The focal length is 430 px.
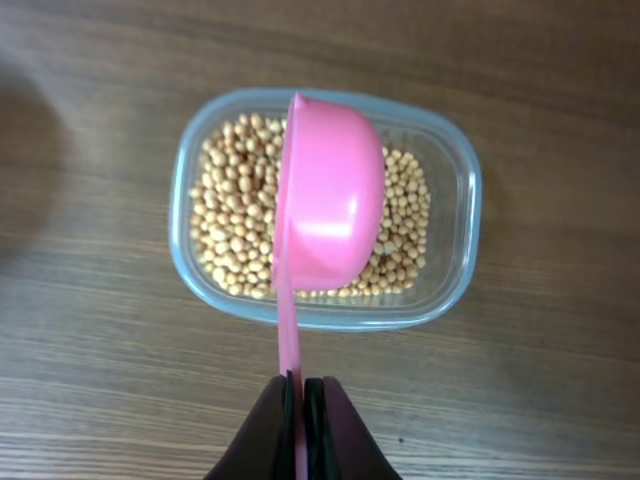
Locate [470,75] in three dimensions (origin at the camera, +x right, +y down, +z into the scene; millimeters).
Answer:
(106, -117, 309)

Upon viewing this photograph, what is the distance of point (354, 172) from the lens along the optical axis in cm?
12.8

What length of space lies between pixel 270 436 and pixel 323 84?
0.873ft

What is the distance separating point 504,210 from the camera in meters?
0.313

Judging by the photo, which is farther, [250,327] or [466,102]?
[466,102]

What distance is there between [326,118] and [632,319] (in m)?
0.317

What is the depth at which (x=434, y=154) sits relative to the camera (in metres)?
0.248

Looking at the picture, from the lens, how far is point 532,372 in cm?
31.6

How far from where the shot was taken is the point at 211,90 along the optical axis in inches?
11.16

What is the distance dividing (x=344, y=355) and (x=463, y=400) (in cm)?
9.3

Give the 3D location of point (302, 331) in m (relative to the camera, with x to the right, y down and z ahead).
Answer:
(-0.012, 0.062, 0.293)

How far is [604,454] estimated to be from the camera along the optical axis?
32.5 centimetres

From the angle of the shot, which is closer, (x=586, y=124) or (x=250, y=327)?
(x=250, y=327)

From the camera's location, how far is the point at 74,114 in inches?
10.67

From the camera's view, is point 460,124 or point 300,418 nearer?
point 300,418

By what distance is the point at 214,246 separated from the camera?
21.6cm

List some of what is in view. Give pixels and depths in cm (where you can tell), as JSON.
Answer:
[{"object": "tan beans", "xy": [231, 200], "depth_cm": 21.5}, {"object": "clear plastic tub", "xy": [464, 228]}, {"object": "pink scoop", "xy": [330, 200], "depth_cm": 12.8}]

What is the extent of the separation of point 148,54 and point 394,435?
0.306 m
